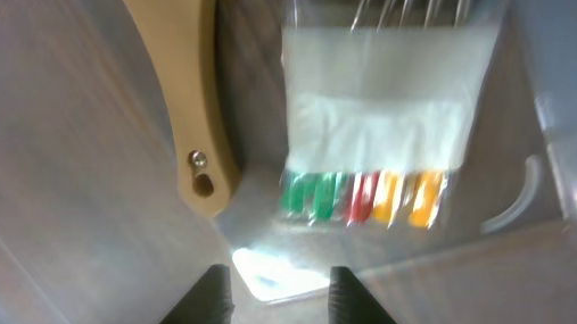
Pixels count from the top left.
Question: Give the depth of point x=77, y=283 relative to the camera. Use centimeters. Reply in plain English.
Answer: Point x=77, y=283 appears at a camera distance of 24.2 centimetres.

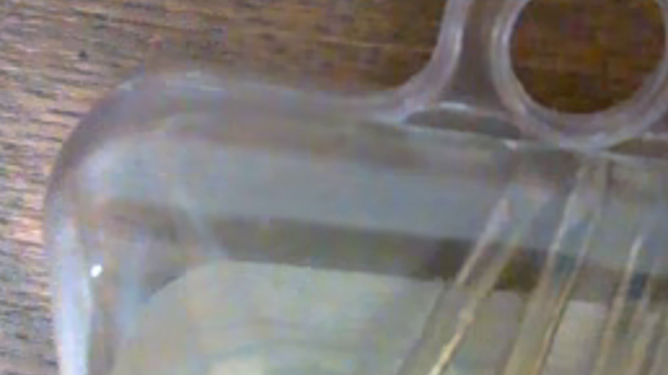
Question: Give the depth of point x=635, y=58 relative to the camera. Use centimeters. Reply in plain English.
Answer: Point x=635, y=58 appears at a camera distance of 7.9 centimetres.

